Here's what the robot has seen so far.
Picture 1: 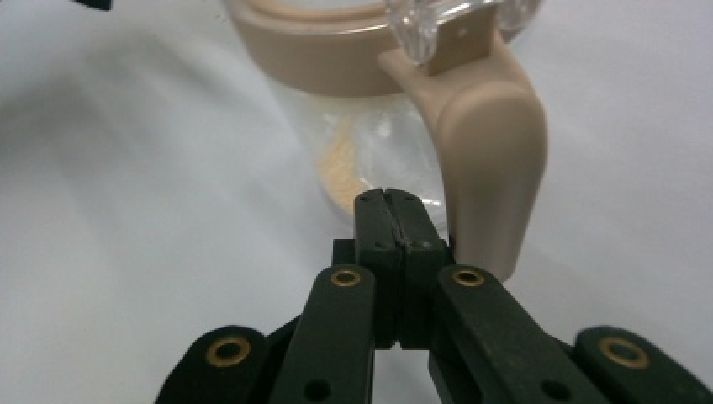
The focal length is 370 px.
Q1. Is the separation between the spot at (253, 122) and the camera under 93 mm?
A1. no

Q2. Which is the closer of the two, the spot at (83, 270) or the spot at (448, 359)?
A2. the spot at (448, 359)

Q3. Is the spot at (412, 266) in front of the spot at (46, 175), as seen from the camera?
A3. yes

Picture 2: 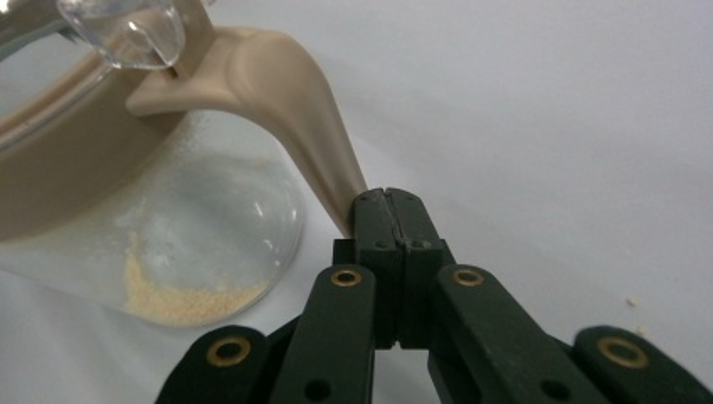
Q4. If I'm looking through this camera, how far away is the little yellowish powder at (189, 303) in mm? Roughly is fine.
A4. 136 mm

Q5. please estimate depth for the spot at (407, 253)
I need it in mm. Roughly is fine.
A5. 71 mm

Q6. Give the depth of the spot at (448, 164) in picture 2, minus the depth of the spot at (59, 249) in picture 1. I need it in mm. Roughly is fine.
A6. -34 mm

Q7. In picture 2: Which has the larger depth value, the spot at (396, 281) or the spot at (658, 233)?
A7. the spot at (658, 233)

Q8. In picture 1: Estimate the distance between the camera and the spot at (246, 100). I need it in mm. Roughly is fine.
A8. 205 mm

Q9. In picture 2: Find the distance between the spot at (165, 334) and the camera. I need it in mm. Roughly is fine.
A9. 133 mm

